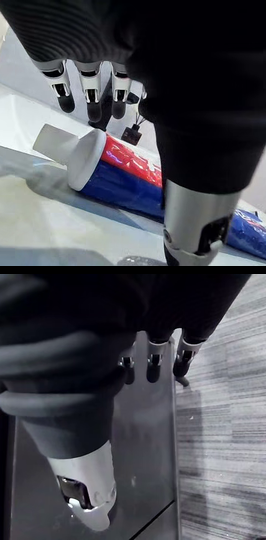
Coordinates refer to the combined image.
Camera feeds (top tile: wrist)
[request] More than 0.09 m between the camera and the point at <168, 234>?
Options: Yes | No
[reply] No
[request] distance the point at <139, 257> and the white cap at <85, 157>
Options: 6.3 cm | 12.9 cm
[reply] 6.3 cm
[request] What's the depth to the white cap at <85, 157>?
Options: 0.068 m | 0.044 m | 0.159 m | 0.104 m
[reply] 0.104 m
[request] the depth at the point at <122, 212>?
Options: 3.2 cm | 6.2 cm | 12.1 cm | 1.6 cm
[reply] 12.1 cm
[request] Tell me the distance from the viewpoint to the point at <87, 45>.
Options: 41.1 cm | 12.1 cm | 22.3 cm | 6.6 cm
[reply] 6.6 cm
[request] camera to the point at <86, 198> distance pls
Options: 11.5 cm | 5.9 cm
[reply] 11.5 cm
